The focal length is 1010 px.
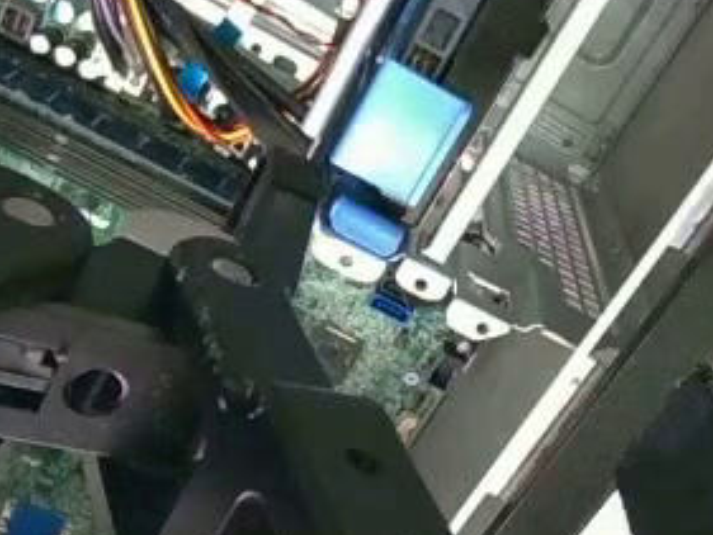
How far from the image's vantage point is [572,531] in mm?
240

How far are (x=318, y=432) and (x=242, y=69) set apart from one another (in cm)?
23.5

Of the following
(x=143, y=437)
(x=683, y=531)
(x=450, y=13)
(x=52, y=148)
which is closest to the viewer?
(x=143, y=437)

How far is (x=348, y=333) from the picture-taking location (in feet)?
1.31

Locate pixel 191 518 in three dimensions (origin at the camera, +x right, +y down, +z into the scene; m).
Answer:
(-0.015, 0.023, 0.093)

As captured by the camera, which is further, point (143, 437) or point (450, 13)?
point (450, 13)

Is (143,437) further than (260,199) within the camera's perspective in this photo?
No

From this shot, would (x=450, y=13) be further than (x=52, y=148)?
No

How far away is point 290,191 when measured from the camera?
0.23 metres

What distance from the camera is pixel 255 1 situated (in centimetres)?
30.3

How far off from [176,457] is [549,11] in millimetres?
146

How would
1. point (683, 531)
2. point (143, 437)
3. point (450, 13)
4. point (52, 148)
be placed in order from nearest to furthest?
point (143, 437) → point (683, 531) → point (450, 13) → point (52, 148)

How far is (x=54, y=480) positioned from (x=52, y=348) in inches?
14.78

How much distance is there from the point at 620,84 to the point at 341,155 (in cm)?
17.6

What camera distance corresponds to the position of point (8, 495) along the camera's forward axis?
1.472 ft

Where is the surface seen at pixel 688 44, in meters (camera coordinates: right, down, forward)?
(0.113, -0.076, 0.343)

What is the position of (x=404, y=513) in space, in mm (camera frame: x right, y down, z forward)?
(4, 20, 80)

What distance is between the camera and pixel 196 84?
0.33 m

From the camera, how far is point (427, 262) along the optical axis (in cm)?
23.5

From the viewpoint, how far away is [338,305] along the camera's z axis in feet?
1.30

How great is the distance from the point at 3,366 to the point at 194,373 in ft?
0.06

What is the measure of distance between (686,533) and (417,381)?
0.28 meters

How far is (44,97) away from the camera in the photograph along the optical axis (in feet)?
1.16
